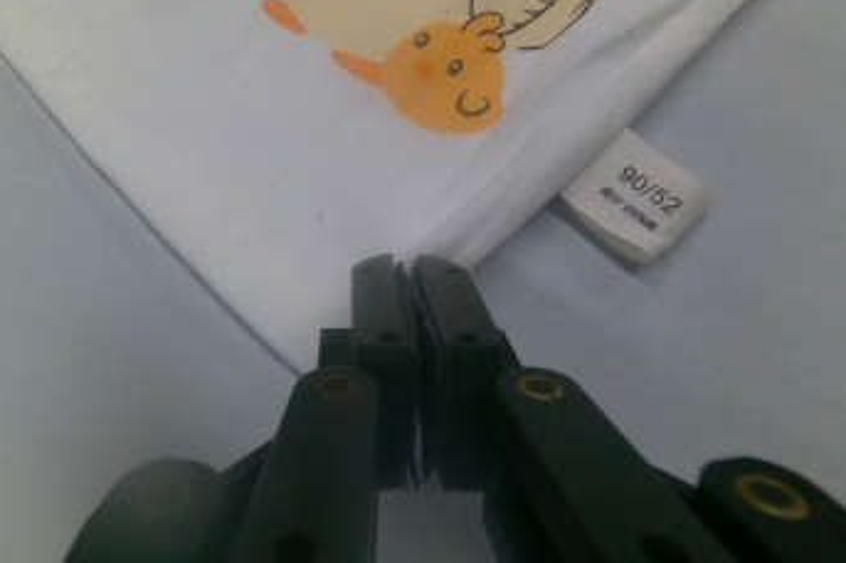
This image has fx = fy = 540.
Is the size tag @ (635, 196)'s width under 2 inches? Answer yes or no.
Yes

How far into the scene is the size tag @ (635, 196), counting from the camera? A rough figure will do.
4 inches

camera to the white cloth @ (279, 171) distance pls
A rough figure will do.
5 inches

Between the size tag @ (635, 196) and the white cloth @ (279, 171), how far is it? A rough figure will do.
3 inches

